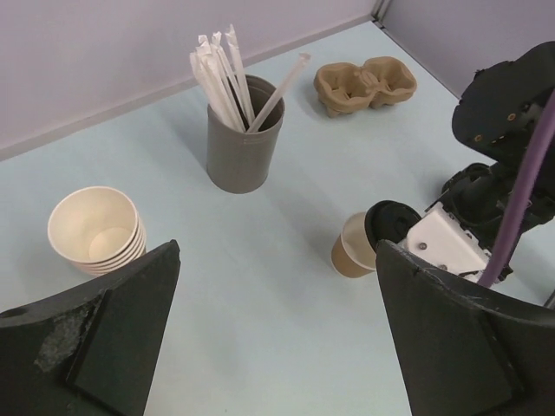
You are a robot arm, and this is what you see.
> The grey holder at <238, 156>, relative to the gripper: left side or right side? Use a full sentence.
To grasp the grey holder at <238, 156>, the jaws have to slide left.
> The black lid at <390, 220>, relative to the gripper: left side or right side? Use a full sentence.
To grasp the black lid at <390, 220>, the jaws have to slide right.
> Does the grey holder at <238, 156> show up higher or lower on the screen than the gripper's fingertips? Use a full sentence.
The grey holder at <238, 156> is higher in the image.
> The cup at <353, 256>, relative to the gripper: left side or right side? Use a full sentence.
To grasp the cup at <353, 256>, the jaws have to slide right.
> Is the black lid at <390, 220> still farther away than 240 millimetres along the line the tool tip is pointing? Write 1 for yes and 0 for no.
0
